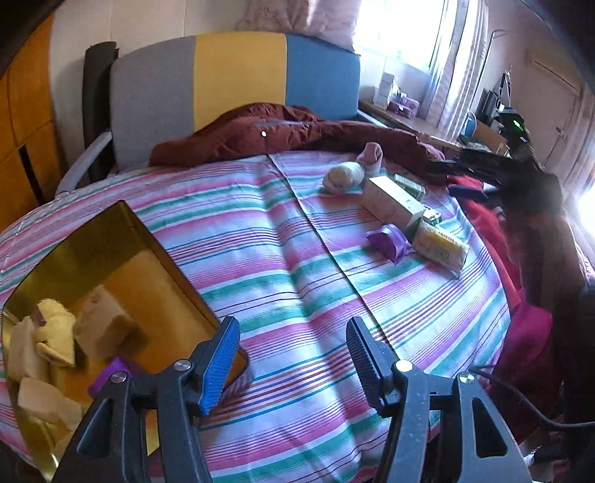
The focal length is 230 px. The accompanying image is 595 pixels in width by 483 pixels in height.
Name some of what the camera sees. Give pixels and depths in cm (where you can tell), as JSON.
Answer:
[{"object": "striped cloth", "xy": [283, 238], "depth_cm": 30.0}, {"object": "maroon jacket", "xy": [283, 134], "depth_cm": 41.7}, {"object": "purple packet", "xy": [104, 378]}, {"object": "gold box", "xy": [112, 238], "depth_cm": 24.9}]

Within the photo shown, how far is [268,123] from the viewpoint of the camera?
1.307 feet

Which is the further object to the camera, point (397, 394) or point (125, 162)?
point (125, 162)

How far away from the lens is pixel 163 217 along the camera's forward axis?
11.37 inches

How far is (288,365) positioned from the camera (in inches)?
7.44

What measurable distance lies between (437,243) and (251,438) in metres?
0.338

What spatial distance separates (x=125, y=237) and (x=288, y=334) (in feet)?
0.848

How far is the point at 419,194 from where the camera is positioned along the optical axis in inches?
15.72

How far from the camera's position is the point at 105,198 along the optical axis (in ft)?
1.015

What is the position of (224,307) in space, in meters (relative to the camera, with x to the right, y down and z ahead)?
(-0.068, 0.048, 0.219)

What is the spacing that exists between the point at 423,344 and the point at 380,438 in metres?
0.113

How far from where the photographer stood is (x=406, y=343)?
21.2 centimetres

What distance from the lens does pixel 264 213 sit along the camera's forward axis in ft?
1.087

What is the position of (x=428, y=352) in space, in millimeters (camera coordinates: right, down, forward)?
(152, 103, 207)

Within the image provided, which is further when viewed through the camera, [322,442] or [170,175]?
[170,175]

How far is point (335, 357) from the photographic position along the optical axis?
0.202 m

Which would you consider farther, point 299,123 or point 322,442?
point 299,123

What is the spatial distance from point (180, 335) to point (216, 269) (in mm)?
85
